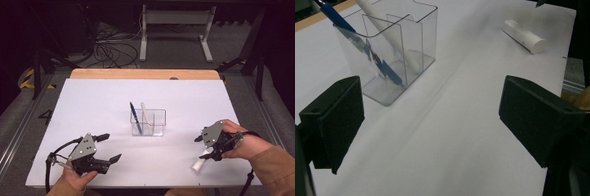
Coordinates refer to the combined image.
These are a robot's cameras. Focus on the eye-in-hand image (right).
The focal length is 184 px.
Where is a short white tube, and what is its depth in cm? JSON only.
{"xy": [524, 34], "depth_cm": 31.4}
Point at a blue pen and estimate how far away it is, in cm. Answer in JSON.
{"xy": [360, 46], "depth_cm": 18.9}
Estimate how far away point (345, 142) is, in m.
0.08
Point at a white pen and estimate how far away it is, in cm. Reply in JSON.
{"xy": [386, 31], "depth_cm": 18.1}
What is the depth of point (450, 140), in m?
0.20
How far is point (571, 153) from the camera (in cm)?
6.8
